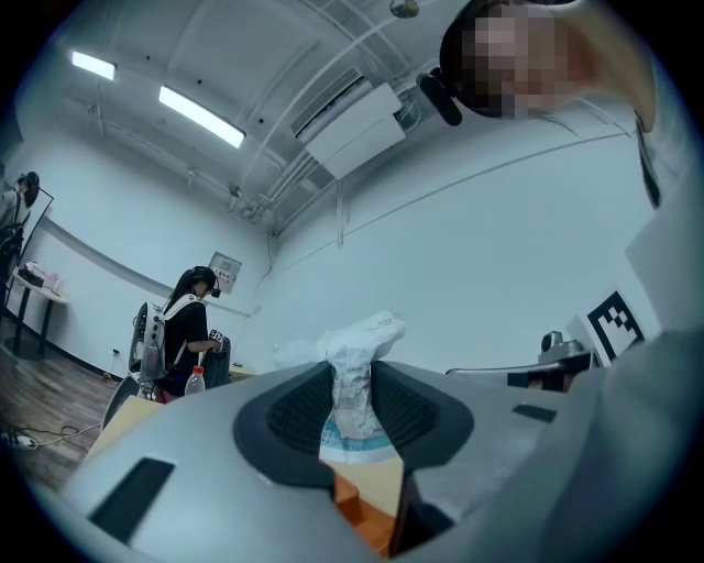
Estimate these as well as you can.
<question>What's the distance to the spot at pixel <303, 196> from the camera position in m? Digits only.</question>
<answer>2.38</answer>
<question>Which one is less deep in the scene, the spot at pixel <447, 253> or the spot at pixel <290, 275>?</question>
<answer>spot at pixel <447, 253></answer>
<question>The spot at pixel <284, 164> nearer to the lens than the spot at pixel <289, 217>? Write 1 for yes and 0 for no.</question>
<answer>1</answer>
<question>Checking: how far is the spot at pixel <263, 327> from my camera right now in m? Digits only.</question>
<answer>2.07</answer>
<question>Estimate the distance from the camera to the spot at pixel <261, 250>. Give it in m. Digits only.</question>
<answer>2.76</answer>
